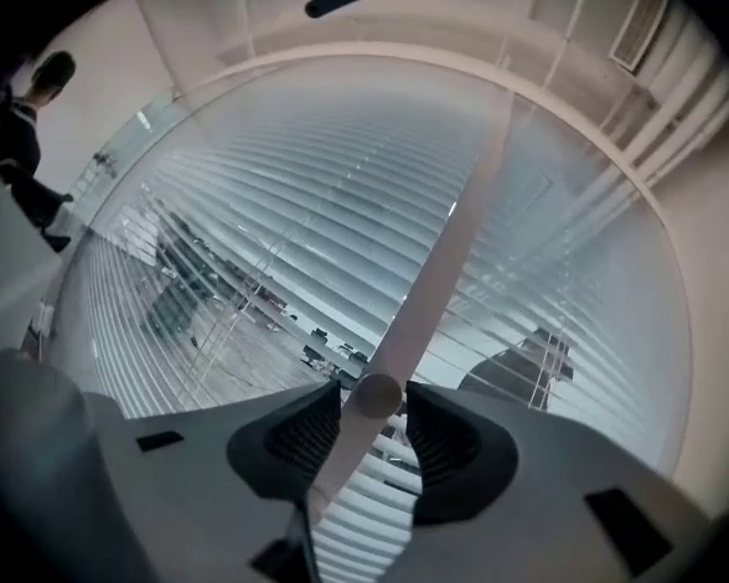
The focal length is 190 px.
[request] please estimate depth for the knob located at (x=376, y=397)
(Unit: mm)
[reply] Roughly 103 millimetres
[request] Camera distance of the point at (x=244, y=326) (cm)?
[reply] Roughly 17.2 centimetres
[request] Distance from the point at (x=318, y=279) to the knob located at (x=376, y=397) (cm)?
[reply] Roughly 12.4 centimetres
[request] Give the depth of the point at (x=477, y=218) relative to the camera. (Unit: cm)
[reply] Roughly 15.6 centimetres
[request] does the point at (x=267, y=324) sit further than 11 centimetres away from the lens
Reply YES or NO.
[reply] YES
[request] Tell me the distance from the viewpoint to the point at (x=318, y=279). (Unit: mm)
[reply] Roughly 185 millimetres
